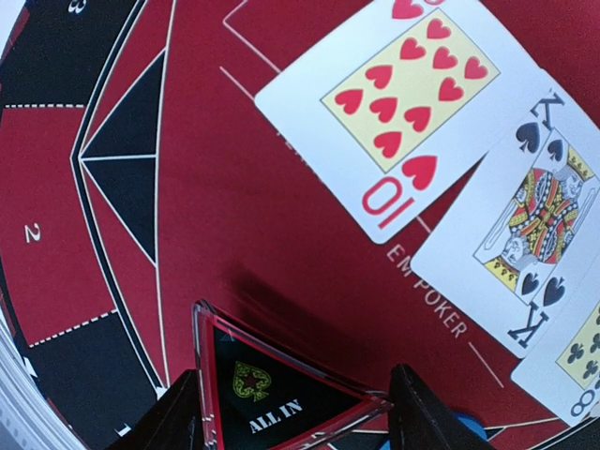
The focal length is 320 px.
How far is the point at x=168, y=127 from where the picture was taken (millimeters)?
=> Roughly 107 millimeters from the viewpoint.
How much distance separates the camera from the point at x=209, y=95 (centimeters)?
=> The depth is 10.4 centimeters.
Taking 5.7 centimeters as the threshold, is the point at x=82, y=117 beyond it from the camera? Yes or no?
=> yes
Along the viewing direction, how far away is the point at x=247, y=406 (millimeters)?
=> About 88 millimeters.
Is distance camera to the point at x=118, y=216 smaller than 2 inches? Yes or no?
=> no
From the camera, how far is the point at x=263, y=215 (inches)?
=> The camera is 4.1 inches from the point at x=263, y=215.
